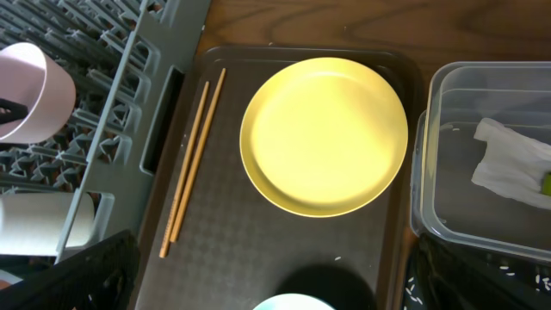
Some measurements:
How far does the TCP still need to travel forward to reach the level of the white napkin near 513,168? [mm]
152
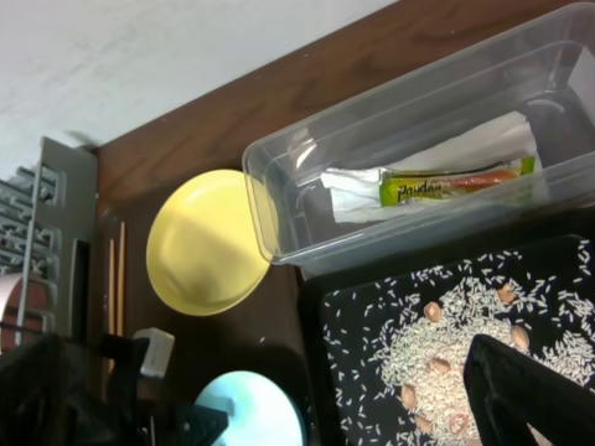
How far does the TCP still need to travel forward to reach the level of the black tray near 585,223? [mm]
236
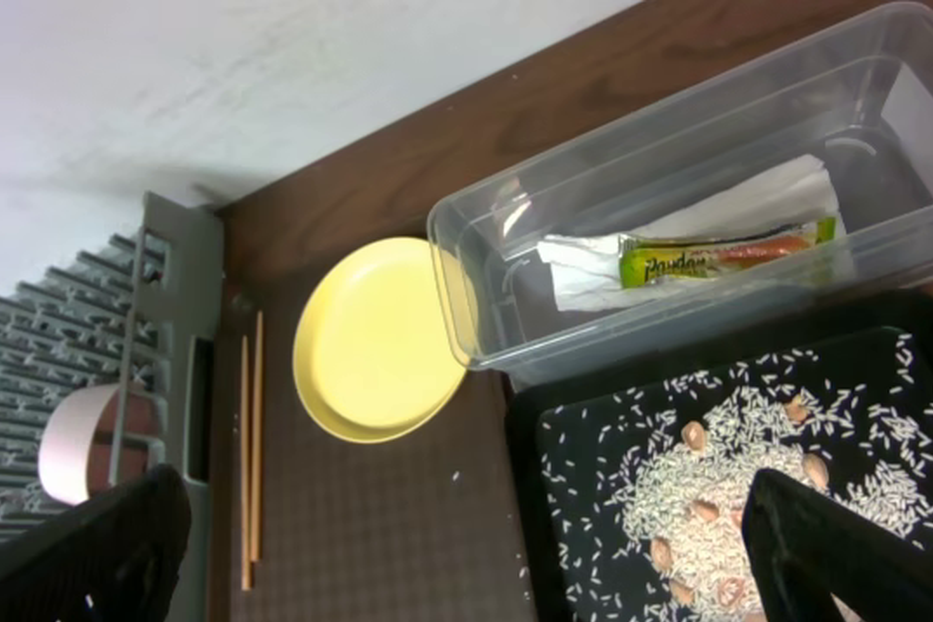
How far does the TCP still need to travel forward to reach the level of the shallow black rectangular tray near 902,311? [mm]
239
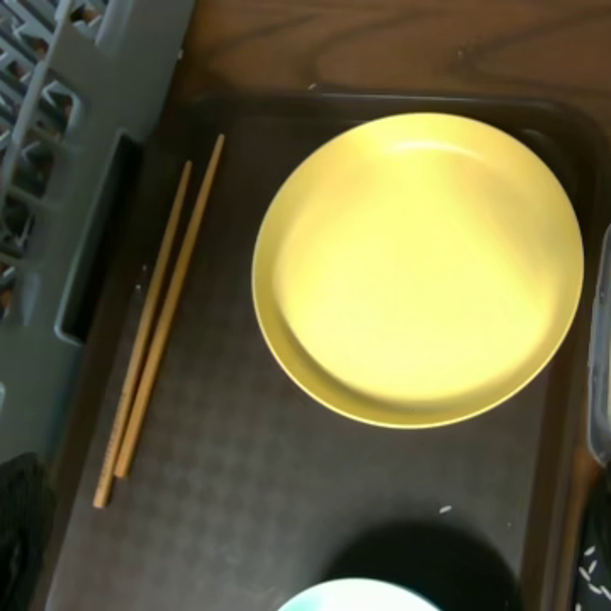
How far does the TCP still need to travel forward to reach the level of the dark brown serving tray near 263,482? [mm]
179
